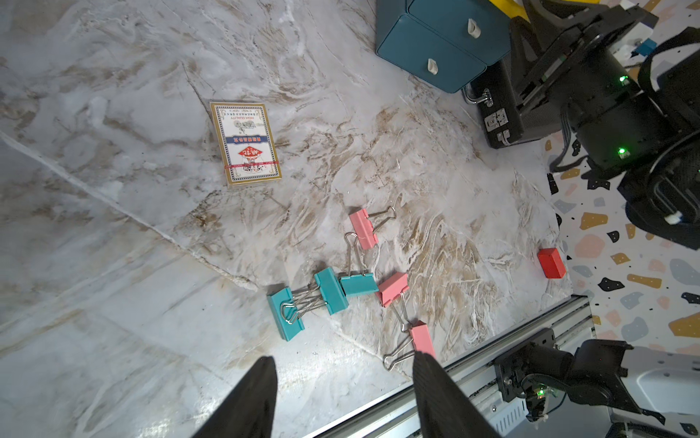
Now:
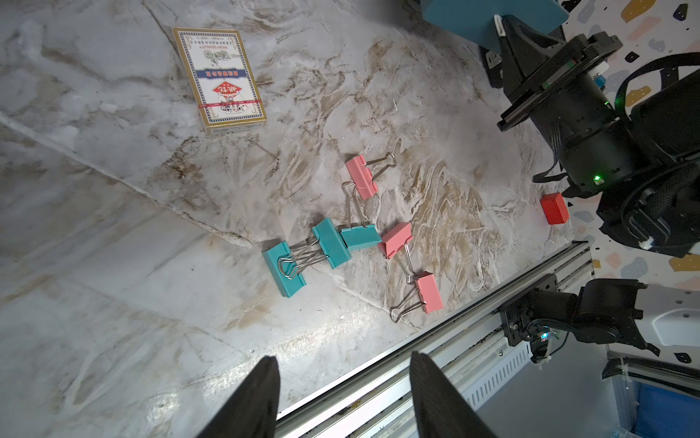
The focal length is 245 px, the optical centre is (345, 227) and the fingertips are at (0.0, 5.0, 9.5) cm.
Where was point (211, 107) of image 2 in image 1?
[235, 168]
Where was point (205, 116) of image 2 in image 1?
[229, 174]
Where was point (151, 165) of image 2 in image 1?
[178, 214]
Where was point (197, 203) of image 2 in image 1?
[213, 249]
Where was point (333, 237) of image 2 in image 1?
[333, 285]
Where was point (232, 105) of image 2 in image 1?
[253, 166]
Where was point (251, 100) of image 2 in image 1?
[269, 161]
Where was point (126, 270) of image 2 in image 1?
[145, 308]
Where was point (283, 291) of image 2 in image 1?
[283, 334]
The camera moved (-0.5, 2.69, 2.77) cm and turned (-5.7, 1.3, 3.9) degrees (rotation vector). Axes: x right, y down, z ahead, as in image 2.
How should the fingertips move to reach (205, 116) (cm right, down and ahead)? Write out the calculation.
In image 1: (229, 174)
Lens distortion: small, but non-square pixels can throw off triangulation
Depth by eye ~ 22.6 cm
Right of the camera ~ -13.0 cm
Down from the camera ~ -9.6 cm
From the fingertips = (right, down, depth) - fingertips = (-13.0, -9.6, 22.6) - (0.0, 5.0, 9.5) = (-13.0, -14.6, 13.1) cm
Between the fingers? no
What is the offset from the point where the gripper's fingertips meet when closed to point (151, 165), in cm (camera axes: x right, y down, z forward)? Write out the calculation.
In image 1: (178, 214)
Lens distortion: small, but non-square pixels can throw off triangulation
Depth by eye ~ 21.9 cm
Right of the camera ~ -17.4 cm
Down from the camera ~ -5.2 cm
From the fingertips = (right, down, depth) - fingertips = (-17.4, -5.2, 21.9) - (0.0, 5.0, 9.5) = (-17.4, -10.2, 12.4) cm
Between the fingers? no
